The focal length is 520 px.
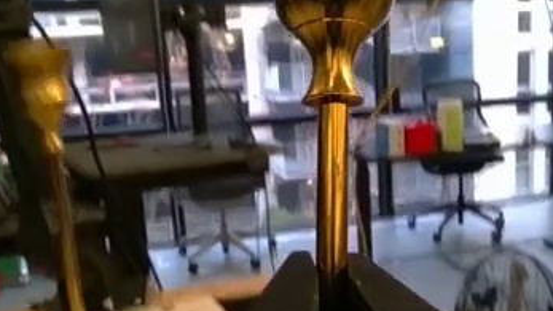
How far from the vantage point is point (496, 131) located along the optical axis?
8.514 ft

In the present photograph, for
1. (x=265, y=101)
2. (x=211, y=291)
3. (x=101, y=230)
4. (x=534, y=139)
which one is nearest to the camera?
(x=211, y=291)

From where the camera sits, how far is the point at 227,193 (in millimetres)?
3495

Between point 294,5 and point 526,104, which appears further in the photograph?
point 526,104

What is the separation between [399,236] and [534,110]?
164.6 centimetres

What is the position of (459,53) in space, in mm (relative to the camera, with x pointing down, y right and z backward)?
(-790, 1428, -4029)

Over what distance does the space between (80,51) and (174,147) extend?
8.020 ft

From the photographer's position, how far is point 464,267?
3012 millimetres

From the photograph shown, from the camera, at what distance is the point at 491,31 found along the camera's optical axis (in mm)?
4056

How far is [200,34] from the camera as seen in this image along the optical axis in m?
1.52

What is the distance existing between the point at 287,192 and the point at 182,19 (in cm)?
227.8

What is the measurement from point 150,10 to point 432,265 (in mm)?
2512

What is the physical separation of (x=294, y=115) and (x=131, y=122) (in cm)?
114.5

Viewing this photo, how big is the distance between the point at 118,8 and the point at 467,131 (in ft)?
5.91

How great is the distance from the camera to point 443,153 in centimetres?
233.0

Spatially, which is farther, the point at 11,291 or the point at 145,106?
the point at 145,106

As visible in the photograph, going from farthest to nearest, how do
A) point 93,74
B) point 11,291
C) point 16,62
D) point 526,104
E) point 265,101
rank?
point 526,104 > point 265,101 > point 93,74 > point 11,291 > point 16,62

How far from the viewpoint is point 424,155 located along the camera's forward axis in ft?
7.56

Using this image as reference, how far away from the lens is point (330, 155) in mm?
98

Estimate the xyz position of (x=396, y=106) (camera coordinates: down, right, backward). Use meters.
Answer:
(-0.375, 0.921, -3.978)

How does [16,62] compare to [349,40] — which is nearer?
[349,40]

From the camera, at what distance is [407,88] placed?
398.3cm

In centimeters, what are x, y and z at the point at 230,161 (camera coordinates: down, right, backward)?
(1.5, -10.0, -113.5)
